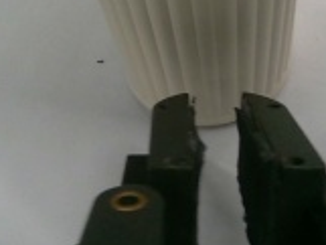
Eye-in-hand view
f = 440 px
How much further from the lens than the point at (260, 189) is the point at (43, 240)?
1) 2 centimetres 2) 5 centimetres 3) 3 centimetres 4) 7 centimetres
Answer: 2
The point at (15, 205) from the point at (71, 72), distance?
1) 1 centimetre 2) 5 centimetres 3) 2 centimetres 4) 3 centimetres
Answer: 2
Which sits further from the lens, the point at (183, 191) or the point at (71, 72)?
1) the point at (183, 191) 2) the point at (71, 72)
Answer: 2
